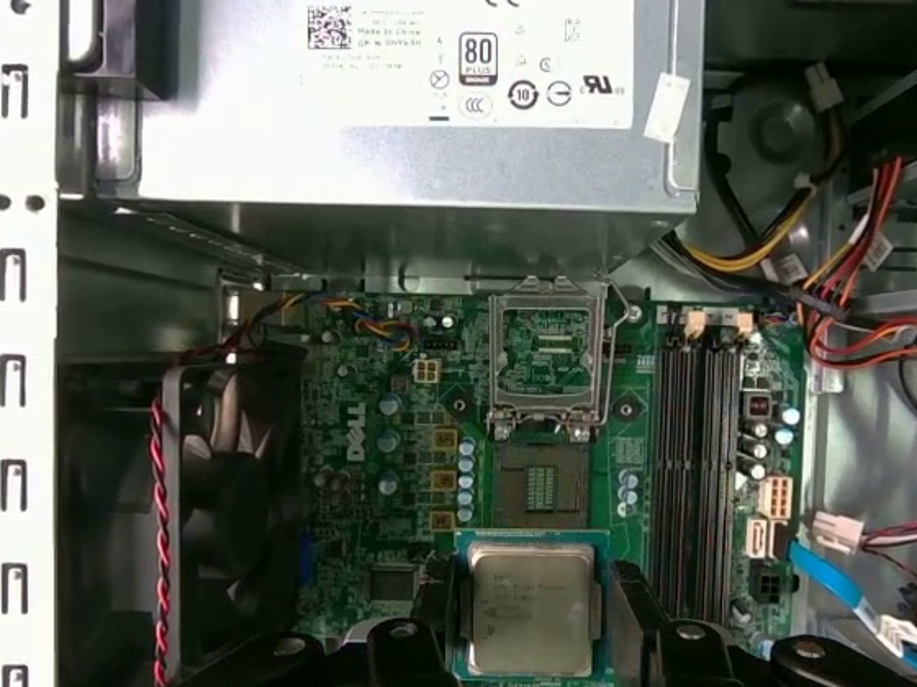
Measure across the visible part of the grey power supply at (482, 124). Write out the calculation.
Actual size ≈ 12.8 cm
Edges: (141, 124), (698, 124)
Size in pixels = 698 − 141 = 557 px
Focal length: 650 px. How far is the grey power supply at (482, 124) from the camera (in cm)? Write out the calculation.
Depth = focal length × actual size / size in pixels = 650 × 12.8 / 557 = 14.9 cm
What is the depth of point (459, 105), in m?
0.15
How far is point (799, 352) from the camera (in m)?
0.29
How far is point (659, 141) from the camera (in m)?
0.15
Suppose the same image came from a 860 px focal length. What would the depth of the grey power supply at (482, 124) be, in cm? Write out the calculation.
Depth = focal length × actual size / size in pixels = 860 × 12.8 / 557 = 19.8 cm
